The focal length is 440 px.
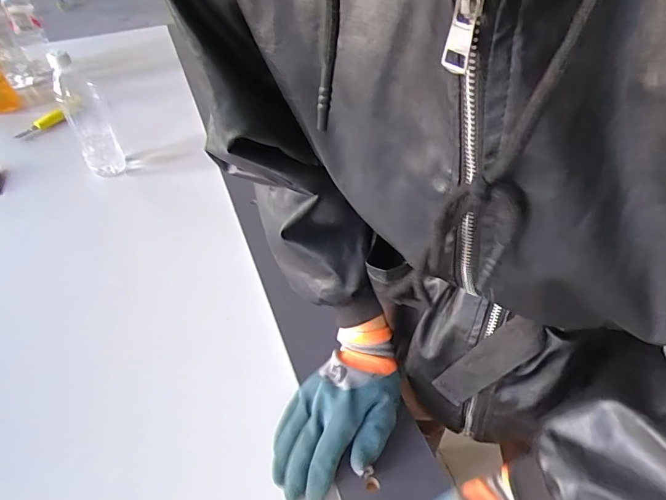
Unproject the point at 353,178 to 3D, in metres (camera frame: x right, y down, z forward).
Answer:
(0.013, -0.045, 0.278)

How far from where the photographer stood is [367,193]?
27.7 centimetres

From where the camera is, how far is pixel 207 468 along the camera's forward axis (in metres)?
1.214

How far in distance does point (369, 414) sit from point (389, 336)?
8.2 cm

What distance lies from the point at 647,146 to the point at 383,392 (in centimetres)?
34.1

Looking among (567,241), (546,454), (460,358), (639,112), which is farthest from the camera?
(460,358)

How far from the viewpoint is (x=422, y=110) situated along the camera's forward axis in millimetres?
211

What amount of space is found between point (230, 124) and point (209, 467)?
1197mm

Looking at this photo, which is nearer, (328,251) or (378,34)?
(378,34)

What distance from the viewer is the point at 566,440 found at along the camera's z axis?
32.4 centimetres

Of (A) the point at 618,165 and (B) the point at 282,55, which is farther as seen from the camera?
(B) the point at 282,55

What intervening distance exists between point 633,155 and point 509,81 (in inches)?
2.27

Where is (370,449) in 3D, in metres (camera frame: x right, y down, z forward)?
(0.036, 0.194, 0.428)

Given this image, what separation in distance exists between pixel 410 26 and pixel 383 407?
355 mm

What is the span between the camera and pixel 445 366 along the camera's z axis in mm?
402

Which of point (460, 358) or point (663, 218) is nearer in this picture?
point (663, 218)

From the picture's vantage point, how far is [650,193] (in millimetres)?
169

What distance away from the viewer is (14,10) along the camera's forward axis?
3.564 feet

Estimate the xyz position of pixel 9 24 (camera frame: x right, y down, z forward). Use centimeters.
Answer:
(-78.8, -54.8, 107.0)

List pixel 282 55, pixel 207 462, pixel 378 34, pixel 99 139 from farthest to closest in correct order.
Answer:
pixel 207 462, pixel 99 139, pixel 282 55, pixel 378 34

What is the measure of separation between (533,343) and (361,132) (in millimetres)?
211

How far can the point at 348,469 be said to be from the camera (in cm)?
43.3

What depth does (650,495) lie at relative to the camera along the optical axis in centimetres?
27.5
